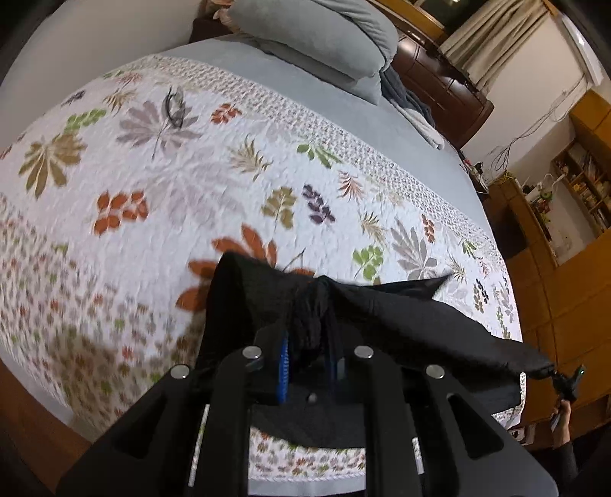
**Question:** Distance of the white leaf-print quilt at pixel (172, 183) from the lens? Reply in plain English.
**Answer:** Looks like 10.8 in.

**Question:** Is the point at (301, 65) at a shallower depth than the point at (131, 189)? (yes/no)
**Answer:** No

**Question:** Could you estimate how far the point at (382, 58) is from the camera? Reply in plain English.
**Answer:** I'd estimate 27.7 in.

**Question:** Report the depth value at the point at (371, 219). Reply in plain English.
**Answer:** Roughly 19.5 in.

